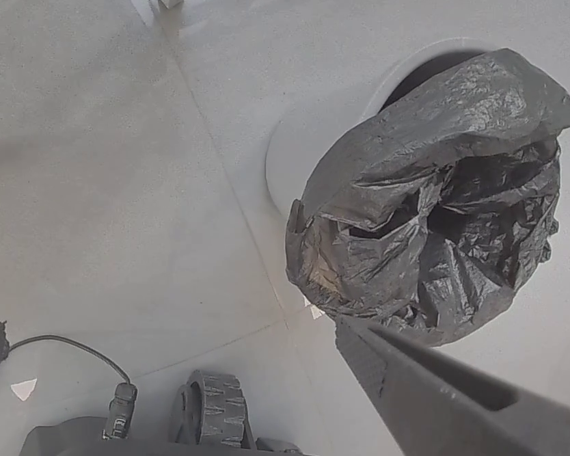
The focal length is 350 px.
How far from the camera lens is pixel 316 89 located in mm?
452

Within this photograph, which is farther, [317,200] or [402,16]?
[402,16]

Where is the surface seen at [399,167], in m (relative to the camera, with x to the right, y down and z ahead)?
(0.066, -0.032, 0.207)

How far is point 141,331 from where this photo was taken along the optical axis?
46.1 cm

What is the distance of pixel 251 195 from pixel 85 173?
213 millimetres

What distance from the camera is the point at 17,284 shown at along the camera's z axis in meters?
0.385

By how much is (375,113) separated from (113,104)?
12.08 inches

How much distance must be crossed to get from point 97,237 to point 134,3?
303 millimetres

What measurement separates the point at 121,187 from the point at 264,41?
26.1 centimetres

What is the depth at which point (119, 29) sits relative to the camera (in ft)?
1.132

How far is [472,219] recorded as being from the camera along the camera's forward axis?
338 mm

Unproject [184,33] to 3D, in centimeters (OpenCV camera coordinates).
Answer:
(-11.0, -23.3, 37.4)

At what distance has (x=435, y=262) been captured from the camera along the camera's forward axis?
11.75 inches

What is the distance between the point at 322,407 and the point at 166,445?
1.090ft

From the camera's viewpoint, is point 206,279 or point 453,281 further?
point 206,279

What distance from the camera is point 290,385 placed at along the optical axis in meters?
0.568

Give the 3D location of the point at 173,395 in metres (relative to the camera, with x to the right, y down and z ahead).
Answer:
(-0.151, 0.258, 0.506)

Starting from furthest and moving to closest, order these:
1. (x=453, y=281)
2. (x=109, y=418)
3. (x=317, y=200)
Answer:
(x=109, y=418), (x=453, y=281), (x=317, y=200)

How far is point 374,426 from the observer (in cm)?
67.2

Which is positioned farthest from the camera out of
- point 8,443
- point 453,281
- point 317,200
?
point 8,443

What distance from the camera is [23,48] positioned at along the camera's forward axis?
30.6 centimetres

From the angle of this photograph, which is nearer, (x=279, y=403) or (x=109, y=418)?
(x=109, y=418)

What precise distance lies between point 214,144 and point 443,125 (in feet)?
0.947
